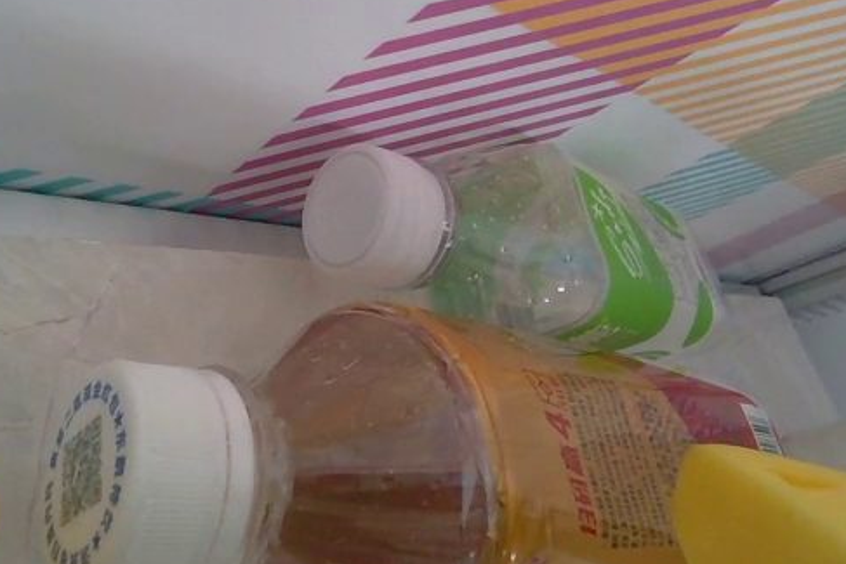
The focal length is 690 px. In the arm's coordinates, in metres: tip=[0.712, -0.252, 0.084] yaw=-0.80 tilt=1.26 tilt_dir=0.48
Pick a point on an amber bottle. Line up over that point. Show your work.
Amber bottle: pixel (476, 485)
Where the gripper would land: (272, 507)
Offset right in the picture ≈ 0.018 m
Offset up in the picture ≈ 0.002 m
Picture right, in the arm's axes = (cos(yaw), sin(yaw)) = (cos(-0.80), sin(-0.80)) = (0.697, -0.717)
Picture up, in the arm's axes = (-sin(yaw), cos(yaw)) = (0.717, 0.697)
Move = offset right × picture right + offset up × picture up = 0.018 × (0.697, -0.717) + 0.002 × (0.717, 0.697) = (0.014, -0.012) m
New position = tip + move = (0.712, -0.252) + (0.014, -0.012) = (0.726, -0.264) m
Distance to move = √(0.014² + (-0.012)²) = 0.018 m
Lined up already (within 0.02 m)? 0.018 < 0.02, so yes
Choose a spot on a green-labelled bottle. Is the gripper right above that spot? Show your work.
Green-labelled bottle: pixel (565, 250)
Where the gripper would land: (272, 507)
Offset right in the picture ≈ 0.073 m
Offset up in the picture ≈ 0.074 m
Picture right, in the arm's axes = (cos(yaw), sin(yaw)) = (cos(-0.80), sin(-0.80)) = (0.697, -0.717)
Picture up, in the arm's axes = (-sin(yaw), cos(yaw)) = (0.717, 0.697)
Move = offset right × picture right + offset up × picture up = 0.073 × (0.697, -0.717) + 0.074 × (0.717, 0.697) = (0.104, -0.001) m
New position = tip + move = (0.712, -0.252) + (0.104, -0.001) = (0.816, -0.253) m
Distance to move = √(0.104² + (-0.001)²) = 0.104 m
Lined up (within 0.02 m)? 0.104 ≥ 0.02, so no
